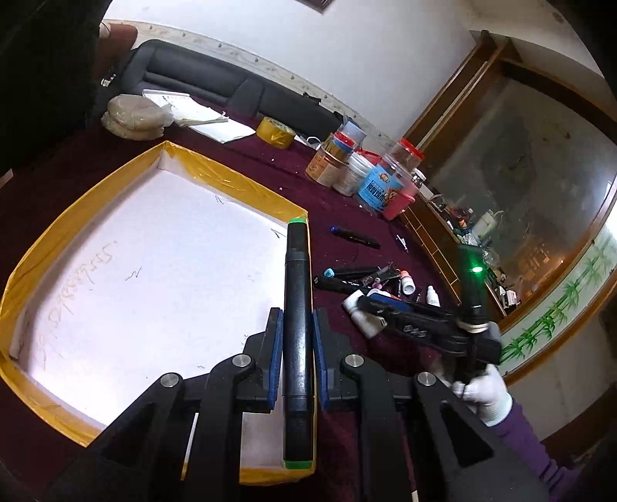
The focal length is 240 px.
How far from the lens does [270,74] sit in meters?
1.326

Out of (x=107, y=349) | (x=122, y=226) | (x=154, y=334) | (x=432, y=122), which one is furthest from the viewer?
(x=432, y=122)

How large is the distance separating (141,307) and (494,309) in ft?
3.935

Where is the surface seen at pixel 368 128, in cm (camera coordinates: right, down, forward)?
(59.6, -103.9, 171.3)

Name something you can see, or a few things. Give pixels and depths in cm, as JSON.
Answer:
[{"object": "yellow-rimmed white box", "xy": [231, 182], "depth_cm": 28.8}]

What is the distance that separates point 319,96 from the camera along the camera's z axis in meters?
1.489

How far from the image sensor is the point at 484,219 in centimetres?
105.4

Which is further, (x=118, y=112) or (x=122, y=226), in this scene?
(x=118, y=112)

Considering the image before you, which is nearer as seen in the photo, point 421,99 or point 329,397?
point 329,397

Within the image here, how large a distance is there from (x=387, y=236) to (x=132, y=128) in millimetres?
611

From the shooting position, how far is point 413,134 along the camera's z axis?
1.520m

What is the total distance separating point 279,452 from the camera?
13.5 centimetres

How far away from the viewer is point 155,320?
156 millimetres

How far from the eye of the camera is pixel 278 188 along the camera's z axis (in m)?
0.432

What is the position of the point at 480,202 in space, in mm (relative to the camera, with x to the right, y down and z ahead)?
(1116, -311, 1108)

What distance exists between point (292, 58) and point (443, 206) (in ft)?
4.705

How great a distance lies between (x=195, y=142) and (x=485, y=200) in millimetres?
1501

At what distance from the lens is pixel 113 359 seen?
4.60 inches
